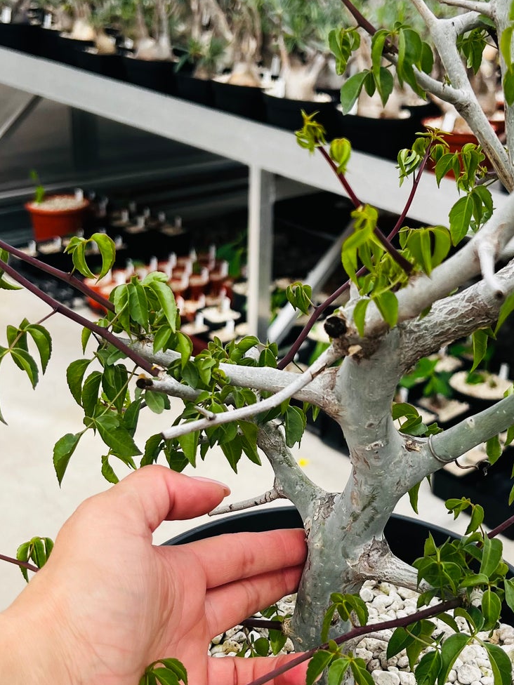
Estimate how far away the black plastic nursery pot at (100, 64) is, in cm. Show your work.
Endpoints: (75, 60), (124, 67)
True size ≈ 14.5 cm
Size in the image = √((124 − 75)² + (67 − 60)²) = 49 px
Focal length ≈ 930 px
Depth = focal length × true size / size in the image = 930 × 14.5 / 49 = 275.2 cm
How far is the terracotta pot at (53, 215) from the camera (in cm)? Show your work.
Endpoints: (30, 219), (88, 205)
True size ≈ 21.1 cm
Size in the image = √((88 − 30)² + (219 − 205)²) = 60 px
Depth = focal length × true size / size in the image = 930 × 21.1 / 60 = 327.1 cm
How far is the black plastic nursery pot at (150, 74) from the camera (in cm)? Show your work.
Endpoints: (125, 74), (175, 77)
True size ≈ 14.1 cm
Size in the image = √((175 − 125)² + (77 − 74)²) = 50 px
Depth = focal length × true size / size in the image = 930 × 14.1 / 50 = 262.3 cm
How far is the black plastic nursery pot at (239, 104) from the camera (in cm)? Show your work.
Endpoints: (214, 98), (265, 105)
True size ≈ 13.3 cm
Size in the image = √((265 − 214)² + (105 − 98)²) = 51 px
Depth = focal length × true size / size in the image = 930 × 13.3 / 51 = 242.5 cm
